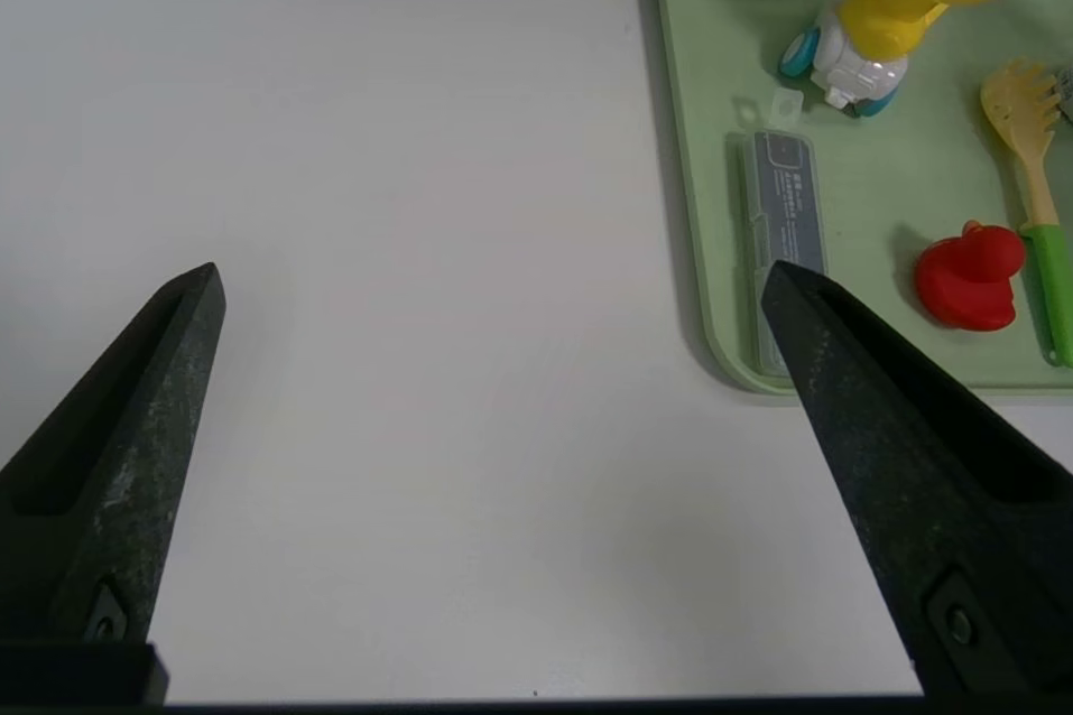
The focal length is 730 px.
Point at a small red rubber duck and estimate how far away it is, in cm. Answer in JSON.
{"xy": [965, 268], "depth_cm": 34.9}
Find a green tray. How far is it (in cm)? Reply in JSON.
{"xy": [916, 164], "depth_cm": 39.3}
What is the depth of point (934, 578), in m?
0.082
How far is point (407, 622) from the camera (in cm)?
28.4
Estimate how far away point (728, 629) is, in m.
0.305
